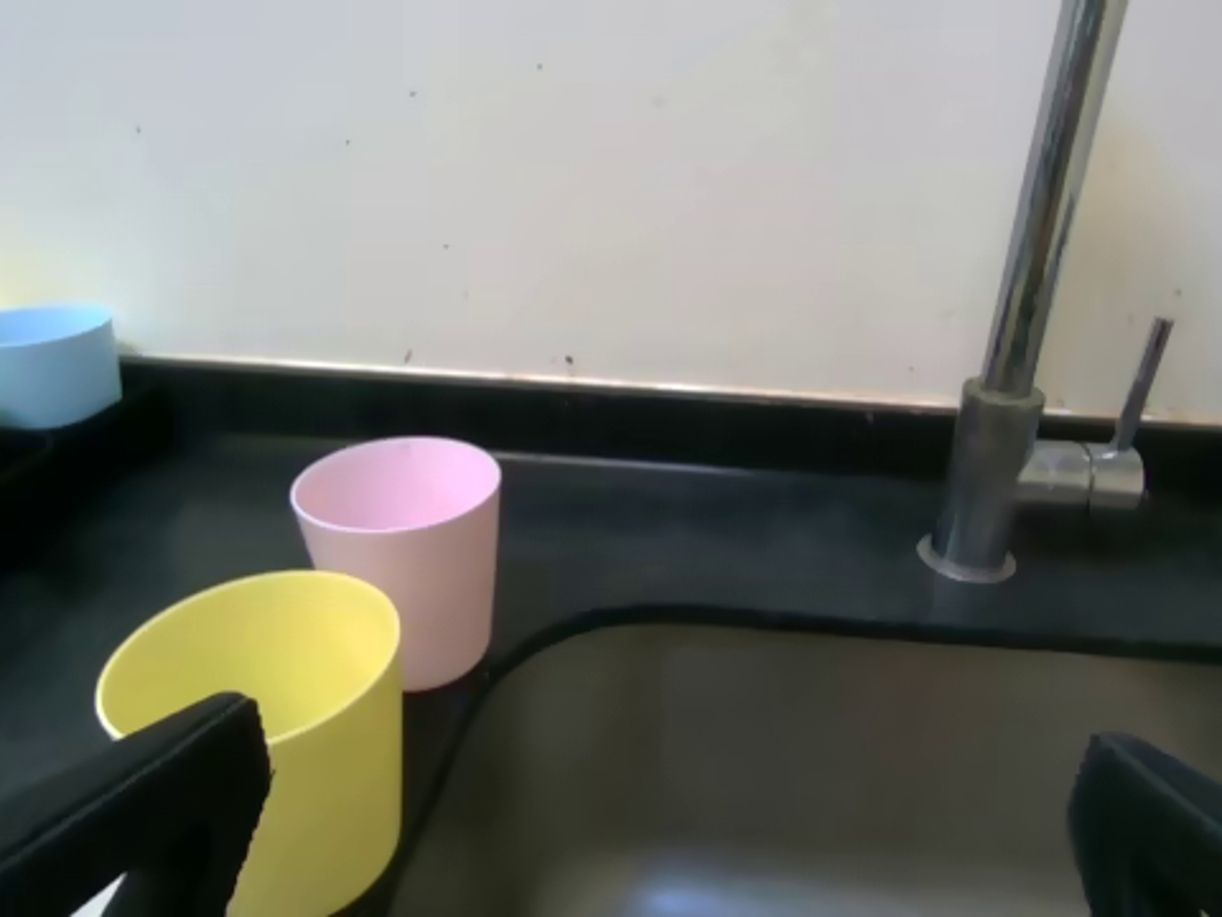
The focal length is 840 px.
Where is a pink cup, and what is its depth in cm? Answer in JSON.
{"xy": [398, 495], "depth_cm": 34.2}
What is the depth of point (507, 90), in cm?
43.9
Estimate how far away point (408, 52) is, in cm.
43.4
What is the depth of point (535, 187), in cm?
45.9
